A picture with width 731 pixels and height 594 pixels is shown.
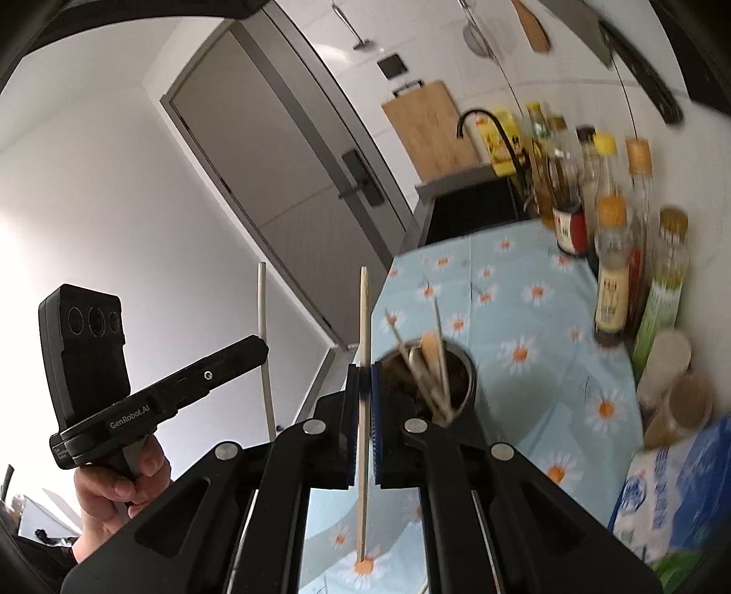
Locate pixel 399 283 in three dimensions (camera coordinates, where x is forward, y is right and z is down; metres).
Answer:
(0.664, 0.088, -0.045)

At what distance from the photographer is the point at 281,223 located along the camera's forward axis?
1463 millimetres

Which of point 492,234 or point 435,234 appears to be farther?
point 435,234

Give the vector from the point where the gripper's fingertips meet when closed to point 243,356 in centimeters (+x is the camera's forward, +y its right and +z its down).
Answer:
(2.5, -7.2, -0.5)

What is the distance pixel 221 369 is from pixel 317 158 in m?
1.225

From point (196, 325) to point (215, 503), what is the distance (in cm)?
144.1

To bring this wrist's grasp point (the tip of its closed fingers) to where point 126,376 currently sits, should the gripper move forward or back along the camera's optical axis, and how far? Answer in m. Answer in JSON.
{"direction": "forward", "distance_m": 0.030}

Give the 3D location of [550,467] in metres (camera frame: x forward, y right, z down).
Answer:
(0.215, 0.206, 0.179)

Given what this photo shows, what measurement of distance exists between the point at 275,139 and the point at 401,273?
96.6 centimetres

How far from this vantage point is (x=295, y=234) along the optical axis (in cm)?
149.1

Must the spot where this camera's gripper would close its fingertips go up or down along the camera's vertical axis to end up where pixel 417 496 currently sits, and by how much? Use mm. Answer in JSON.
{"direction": "down", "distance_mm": 197}

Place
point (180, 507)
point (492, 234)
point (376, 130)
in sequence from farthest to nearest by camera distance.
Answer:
point (376, 130) > point (492, 234) > point (180, 507)

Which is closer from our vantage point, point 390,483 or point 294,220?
point 390,483

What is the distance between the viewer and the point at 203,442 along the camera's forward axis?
110.7 centimetres

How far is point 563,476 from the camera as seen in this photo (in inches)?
7.78

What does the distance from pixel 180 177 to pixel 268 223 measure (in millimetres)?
619

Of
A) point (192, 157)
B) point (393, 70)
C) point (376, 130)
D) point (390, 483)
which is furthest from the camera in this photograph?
point (192, 157)

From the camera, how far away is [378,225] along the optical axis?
130.2 cm

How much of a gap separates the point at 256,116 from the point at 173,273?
871 mm

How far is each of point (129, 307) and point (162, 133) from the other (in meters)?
1.034

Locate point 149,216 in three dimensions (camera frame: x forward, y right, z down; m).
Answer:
(1.063, -1.075, -0.435)

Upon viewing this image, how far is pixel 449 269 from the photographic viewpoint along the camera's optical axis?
0.604 meters

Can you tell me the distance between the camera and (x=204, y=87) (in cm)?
95.9

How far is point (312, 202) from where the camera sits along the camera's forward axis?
1.323 m

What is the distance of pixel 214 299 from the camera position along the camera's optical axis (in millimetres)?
1355

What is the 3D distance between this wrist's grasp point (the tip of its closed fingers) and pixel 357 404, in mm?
36

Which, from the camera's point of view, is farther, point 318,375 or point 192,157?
point 318,375
